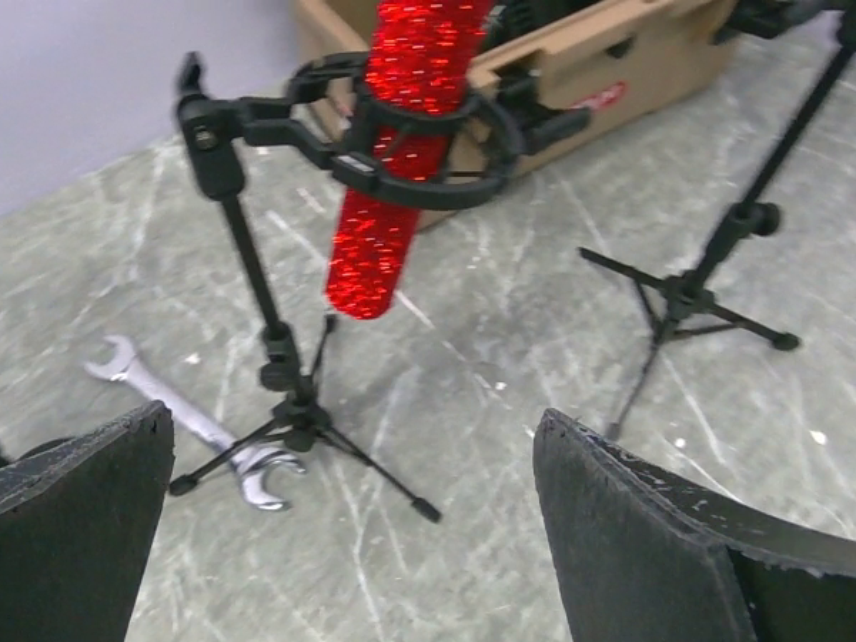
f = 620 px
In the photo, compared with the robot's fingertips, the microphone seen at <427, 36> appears higher.
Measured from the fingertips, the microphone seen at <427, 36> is 5.9 in away.
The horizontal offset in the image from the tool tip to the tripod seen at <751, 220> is 9.3 in to the right.
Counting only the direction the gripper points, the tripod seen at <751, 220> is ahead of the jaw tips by 8.7 in.
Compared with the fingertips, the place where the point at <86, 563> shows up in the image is lower.
